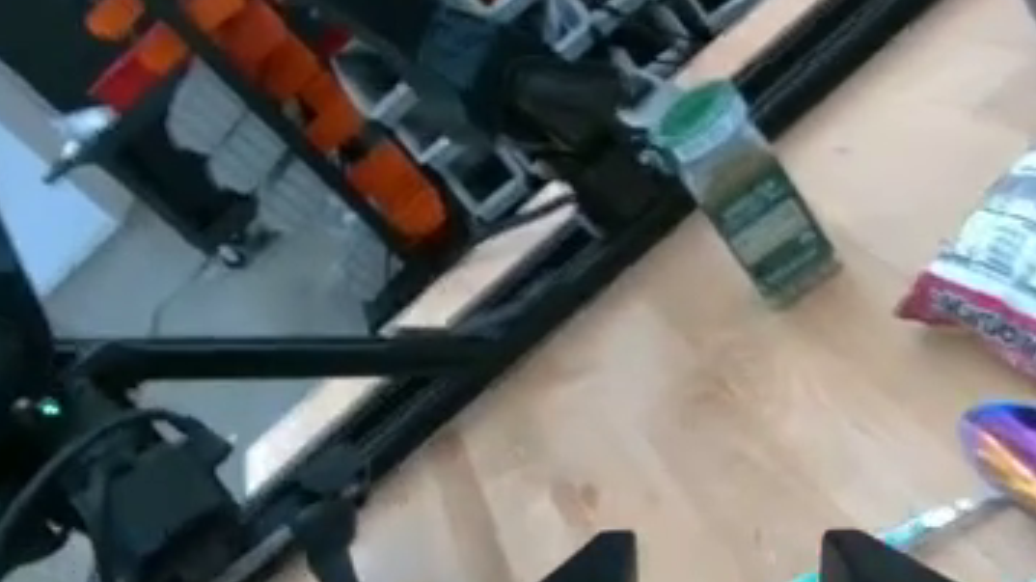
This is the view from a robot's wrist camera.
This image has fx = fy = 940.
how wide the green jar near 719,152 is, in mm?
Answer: About 38 mm.
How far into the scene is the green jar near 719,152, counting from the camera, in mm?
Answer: About 419 mm.
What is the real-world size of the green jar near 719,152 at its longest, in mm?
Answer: About 111 mm.
